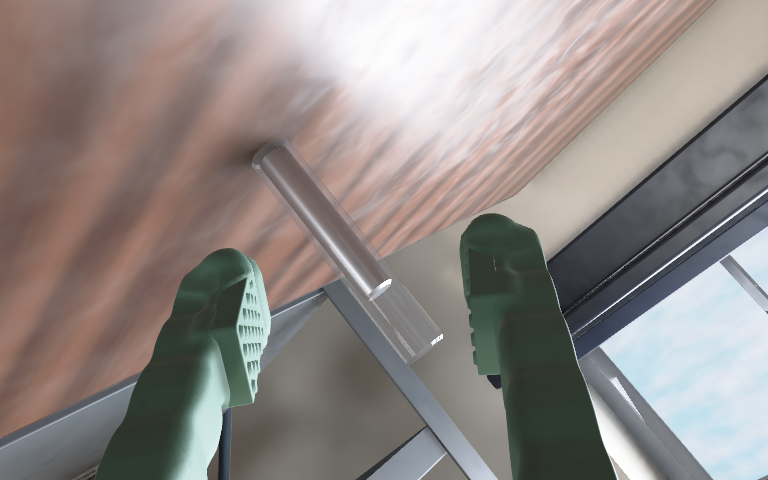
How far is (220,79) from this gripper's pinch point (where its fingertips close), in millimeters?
85

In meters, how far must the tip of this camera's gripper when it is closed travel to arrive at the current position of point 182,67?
0.082

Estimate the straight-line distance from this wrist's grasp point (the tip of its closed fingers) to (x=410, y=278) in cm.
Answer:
82.6

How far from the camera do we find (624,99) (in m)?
0.764

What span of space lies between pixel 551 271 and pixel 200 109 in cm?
68.3

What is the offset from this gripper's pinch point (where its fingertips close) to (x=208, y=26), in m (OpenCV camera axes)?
(-0.042, -0.068, 0.016)

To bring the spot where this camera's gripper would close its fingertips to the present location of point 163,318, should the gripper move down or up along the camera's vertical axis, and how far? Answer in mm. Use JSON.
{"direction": "down", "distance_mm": 30}

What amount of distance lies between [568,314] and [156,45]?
0.708 metres

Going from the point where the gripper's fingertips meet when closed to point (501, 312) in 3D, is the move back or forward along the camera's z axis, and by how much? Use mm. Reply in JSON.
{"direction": "back", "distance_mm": 40}

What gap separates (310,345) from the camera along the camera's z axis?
1.152 m

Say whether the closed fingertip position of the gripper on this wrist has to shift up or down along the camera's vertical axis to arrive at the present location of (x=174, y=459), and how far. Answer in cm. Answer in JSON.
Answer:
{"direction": "down", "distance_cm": 2.1}

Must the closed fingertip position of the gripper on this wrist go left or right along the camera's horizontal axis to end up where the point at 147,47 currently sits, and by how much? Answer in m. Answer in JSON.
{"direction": "left", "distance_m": 0.056}

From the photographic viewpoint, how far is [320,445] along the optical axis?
3.939 ft

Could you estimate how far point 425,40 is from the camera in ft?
0.953

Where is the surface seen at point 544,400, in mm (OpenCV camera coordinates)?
(23, 23, 101)

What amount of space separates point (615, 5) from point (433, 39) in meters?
0.197

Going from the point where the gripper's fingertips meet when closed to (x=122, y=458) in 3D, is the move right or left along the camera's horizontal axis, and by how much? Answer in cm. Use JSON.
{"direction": "left", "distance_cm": 3.3}

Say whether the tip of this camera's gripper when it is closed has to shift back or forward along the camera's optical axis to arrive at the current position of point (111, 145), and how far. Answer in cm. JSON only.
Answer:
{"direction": "forward", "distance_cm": 3.2}

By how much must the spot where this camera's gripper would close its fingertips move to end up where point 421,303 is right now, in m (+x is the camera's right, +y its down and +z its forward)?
(0.058, 0.080, 0.824)

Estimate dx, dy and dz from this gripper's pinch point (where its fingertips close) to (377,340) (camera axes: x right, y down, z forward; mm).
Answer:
(-1, 87, 505)
